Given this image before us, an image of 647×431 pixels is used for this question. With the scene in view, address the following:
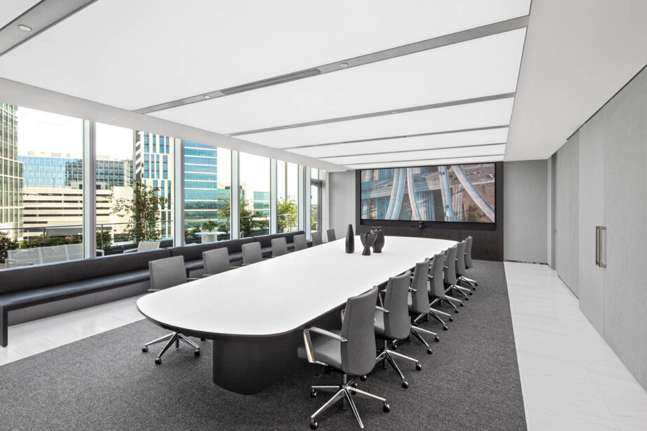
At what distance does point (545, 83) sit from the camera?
3336mm

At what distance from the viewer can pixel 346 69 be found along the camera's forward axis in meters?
3.12

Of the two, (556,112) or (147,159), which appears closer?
(556,112)

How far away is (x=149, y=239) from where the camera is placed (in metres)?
6.71

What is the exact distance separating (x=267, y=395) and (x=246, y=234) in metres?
6.54

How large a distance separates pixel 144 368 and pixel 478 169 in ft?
30.8

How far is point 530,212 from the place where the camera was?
902 centimetres

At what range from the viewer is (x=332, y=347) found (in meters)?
2.54

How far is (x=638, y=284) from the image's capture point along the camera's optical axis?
300cm

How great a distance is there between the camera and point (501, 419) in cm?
245

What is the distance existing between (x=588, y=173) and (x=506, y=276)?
11.2 feet

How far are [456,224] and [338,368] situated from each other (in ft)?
28.4

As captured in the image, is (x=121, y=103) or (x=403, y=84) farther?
(x=121, y=103)

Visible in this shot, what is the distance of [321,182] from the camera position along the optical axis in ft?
41.0

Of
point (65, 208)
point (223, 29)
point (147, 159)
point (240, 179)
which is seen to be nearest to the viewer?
point (223, 29)

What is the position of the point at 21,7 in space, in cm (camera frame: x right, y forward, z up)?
(-200, 219, 139)

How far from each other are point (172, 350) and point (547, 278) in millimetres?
7364

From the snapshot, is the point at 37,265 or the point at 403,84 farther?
the point at 37,265

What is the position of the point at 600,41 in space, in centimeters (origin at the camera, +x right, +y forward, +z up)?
(206, 244, 130)

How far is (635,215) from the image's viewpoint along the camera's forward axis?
3047mm

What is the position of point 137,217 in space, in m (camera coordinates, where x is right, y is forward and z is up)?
(-3.67, 6.49, -0.03)

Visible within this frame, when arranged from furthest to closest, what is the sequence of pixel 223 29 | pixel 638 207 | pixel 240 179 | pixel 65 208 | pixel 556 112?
pixel 240 179 > pixel 65 208 > pixel 556 112 > pixel 638 207 > pixel 223 29

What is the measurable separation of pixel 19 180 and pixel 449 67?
620cm
